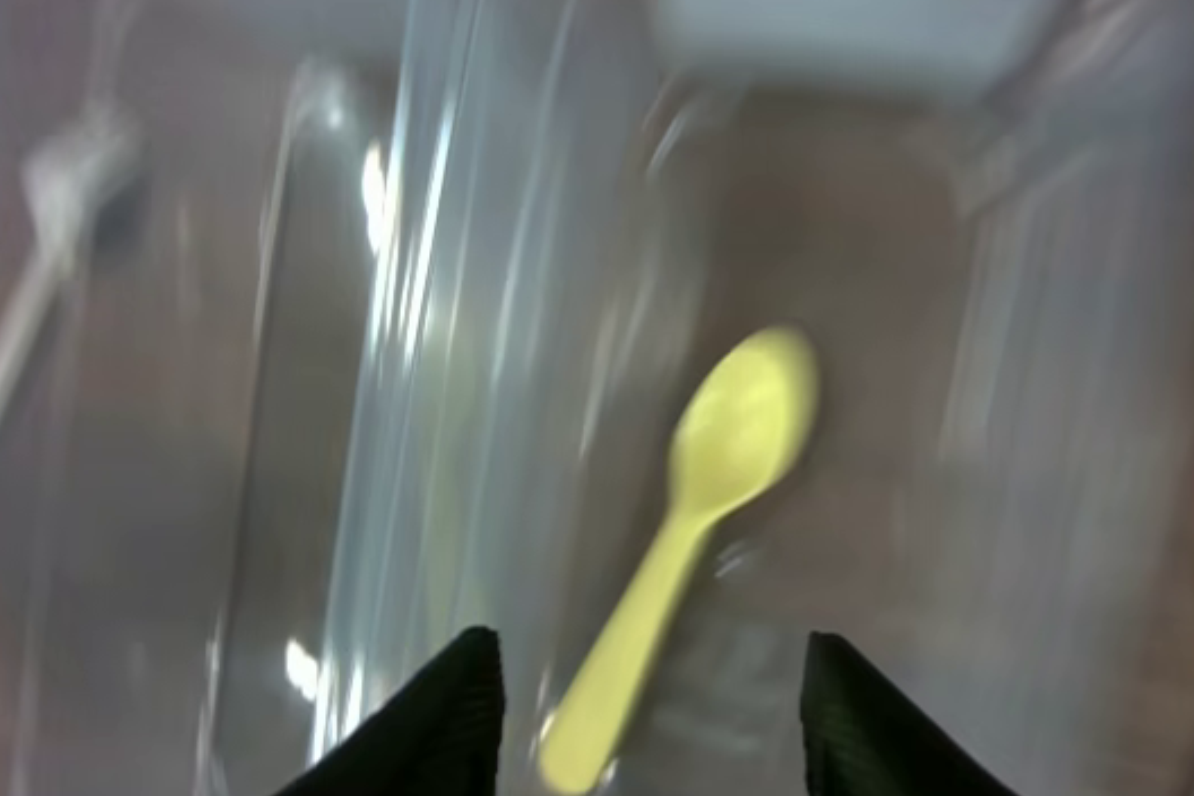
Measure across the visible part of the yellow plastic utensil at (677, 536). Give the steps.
Physical size ~ 16.3 cm
Edge pixels: (538, 764), (800, 335)
Size in pixels = sqrt((800 - 538)**2 + (764 - 335)**2) = 503 px
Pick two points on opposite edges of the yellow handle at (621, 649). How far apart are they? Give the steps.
Physical size ~ 1.8 cm
Edge pixels: (598, 638), (649, 663)
Size in pixels = sqrt((649 - 598)**2 + (663 - 638)**2) = 57 px
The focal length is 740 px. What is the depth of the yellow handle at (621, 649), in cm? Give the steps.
Distance = focal length * physical size / size in pixels = 740 * 1.8 / 57 = 23.4 cm
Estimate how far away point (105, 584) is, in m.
0.288
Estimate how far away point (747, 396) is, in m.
0.208
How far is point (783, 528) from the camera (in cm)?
22.0
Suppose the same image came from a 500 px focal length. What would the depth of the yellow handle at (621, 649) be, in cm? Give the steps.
Distance = focal length * physical size / size in pixels = 500 * 1.8 / 57 = 15.8 cm
